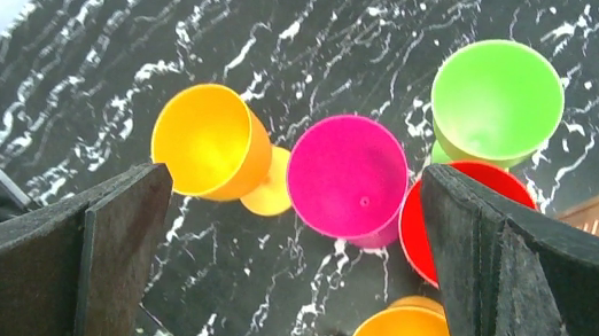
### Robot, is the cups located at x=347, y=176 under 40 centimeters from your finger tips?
yes

